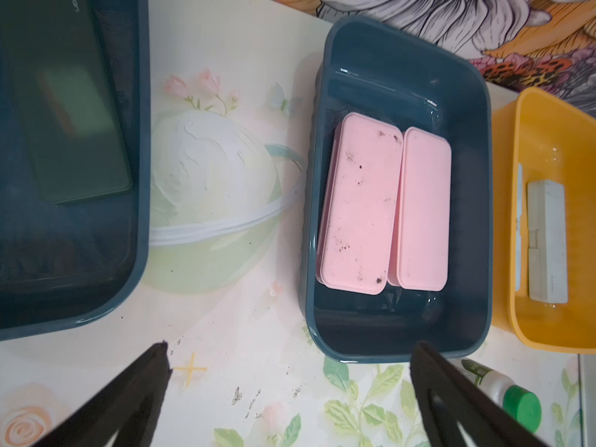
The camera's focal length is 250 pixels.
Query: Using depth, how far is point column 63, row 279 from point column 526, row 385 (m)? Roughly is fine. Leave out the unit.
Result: 0.65
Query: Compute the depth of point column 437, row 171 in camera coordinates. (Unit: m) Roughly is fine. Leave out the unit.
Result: 0.35
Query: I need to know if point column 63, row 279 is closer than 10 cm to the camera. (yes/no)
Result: No.
